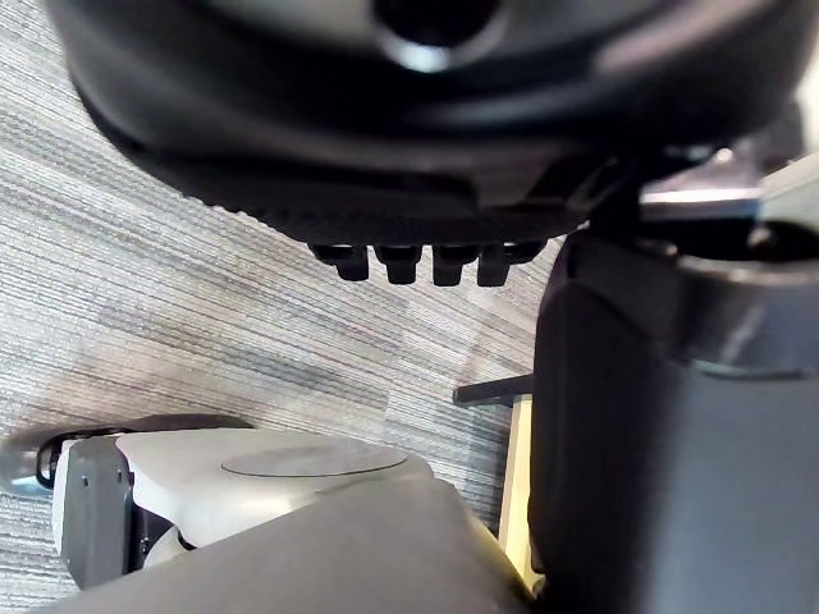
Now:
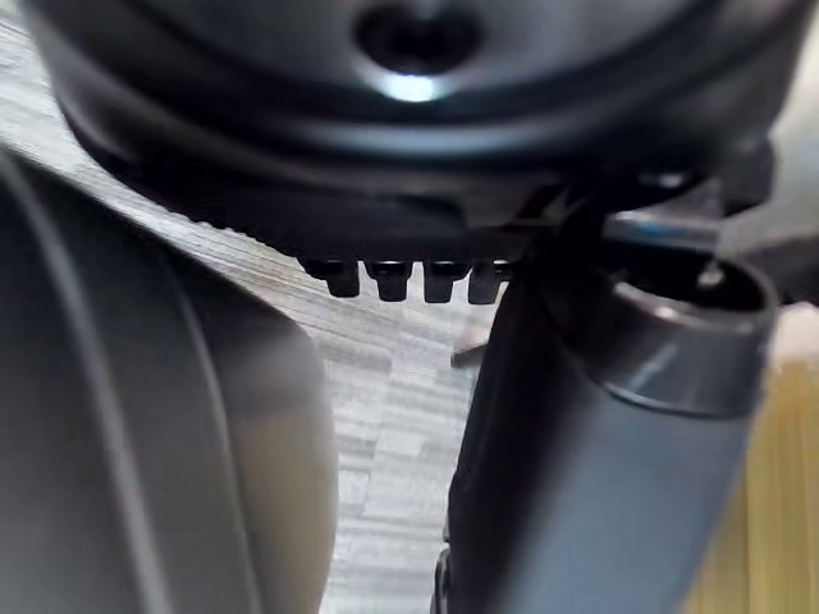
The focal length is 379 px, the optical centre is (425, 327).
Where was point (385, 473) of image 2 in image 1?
hidden
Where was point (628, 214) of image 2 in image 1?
moved
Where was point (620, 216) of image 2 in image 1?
moved
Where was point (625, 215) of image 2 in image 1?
moved
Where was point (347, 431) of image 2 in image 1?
hidden
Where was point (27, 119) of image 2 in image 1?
out of view
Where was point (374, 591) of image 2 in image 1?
out of view
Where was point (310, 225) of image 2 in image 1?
on the gripper
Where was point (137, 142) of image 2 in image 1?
on the gripper
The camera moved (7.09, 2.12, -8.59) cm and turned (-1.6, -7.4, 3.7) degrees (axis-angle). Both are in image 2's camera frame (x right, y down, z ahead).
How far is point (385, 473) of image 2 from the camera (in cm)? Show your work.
Match in image 1: hidden, so can't triangulate
Depth: about 54.3 cm
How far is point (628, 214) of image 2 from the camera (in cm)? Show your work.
Match in image 1: it moved, so can't triangulate
Depth: about 4.8 cm
